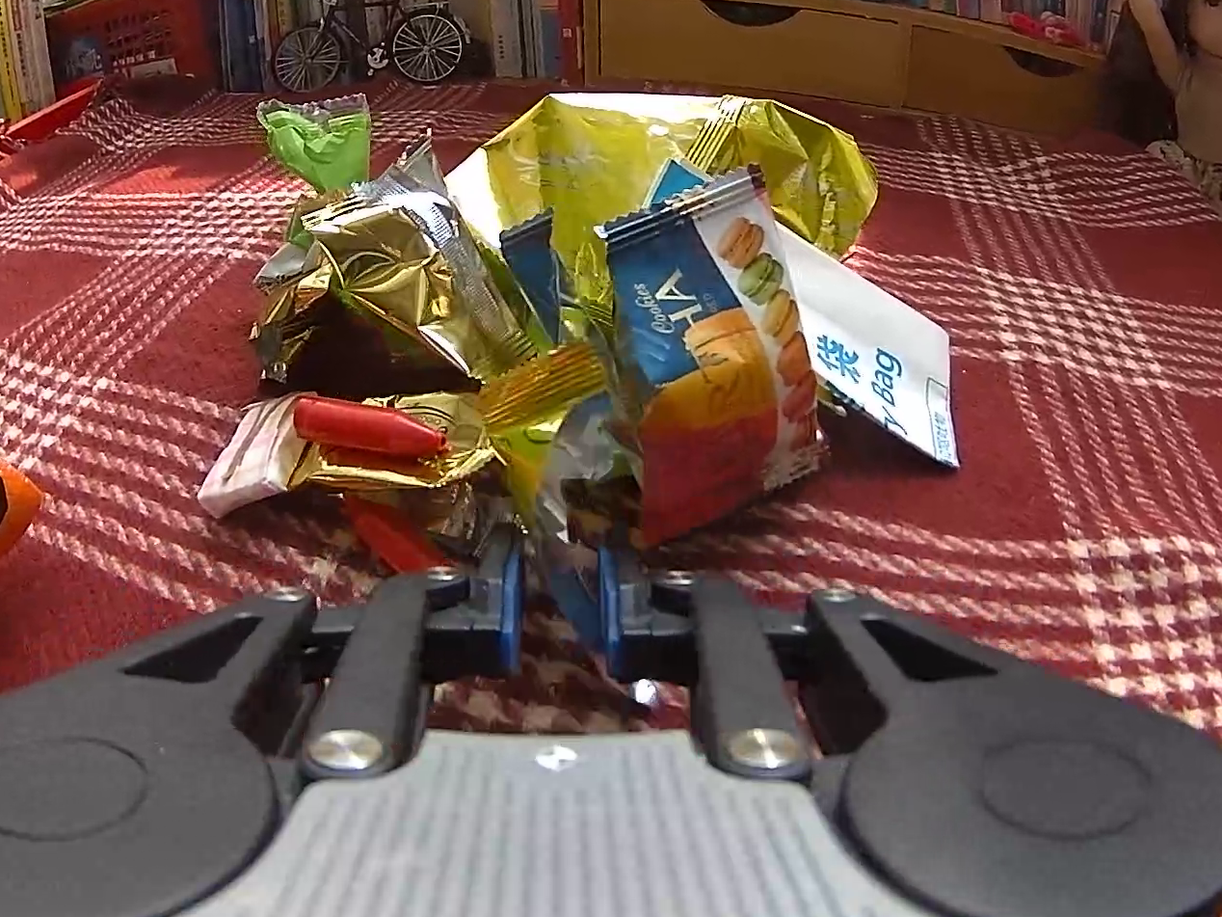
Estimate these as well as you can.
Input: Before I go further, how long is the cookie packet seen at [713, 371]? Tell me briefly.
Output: That's around 80 mm.
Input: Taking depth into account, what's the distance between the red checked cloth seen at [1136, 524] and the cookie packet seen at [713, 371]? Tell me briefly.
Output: 149 mm or so.
